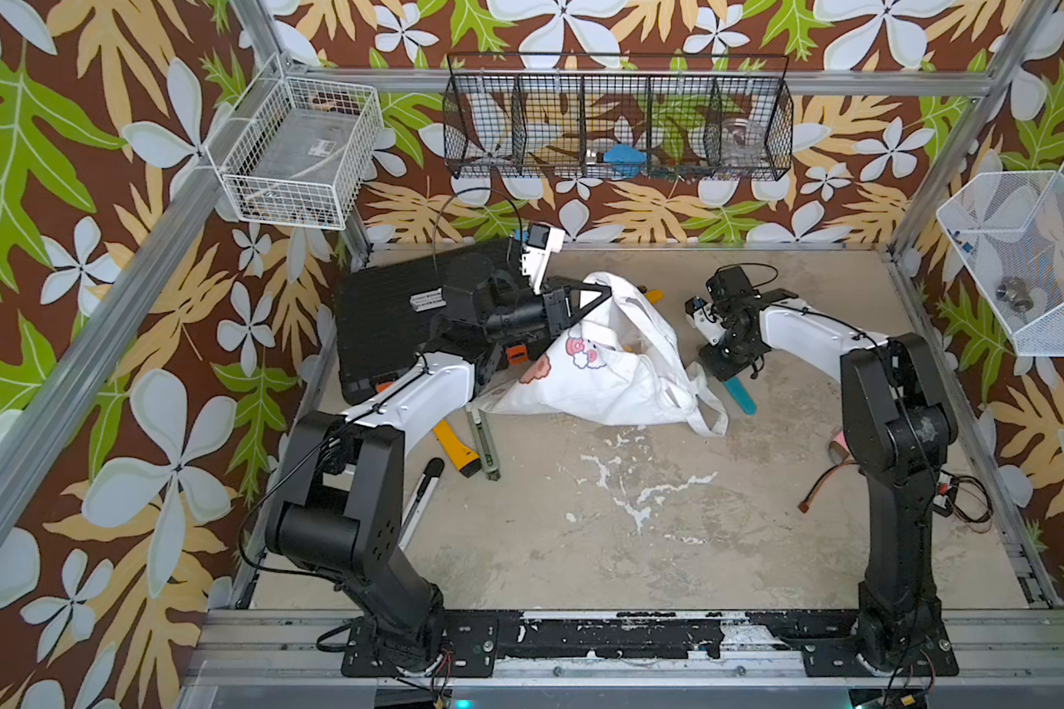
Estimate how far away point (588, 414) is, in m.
0.85
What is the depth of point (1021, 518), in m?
0.92
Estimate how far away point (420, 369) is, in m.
0.62
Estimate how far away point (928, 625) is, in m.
0.68
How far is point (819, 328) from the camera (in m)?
0.66
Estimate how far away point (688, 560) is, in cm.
83.4
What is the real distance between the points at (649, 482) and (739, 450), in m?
0.16
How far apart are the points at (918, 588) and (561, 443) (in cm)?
53.6
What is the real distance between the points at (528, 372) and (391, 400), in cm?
32.9
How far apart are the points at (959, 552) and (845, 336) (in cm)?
47.7
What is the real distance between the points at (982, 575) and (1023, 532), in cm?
15.4
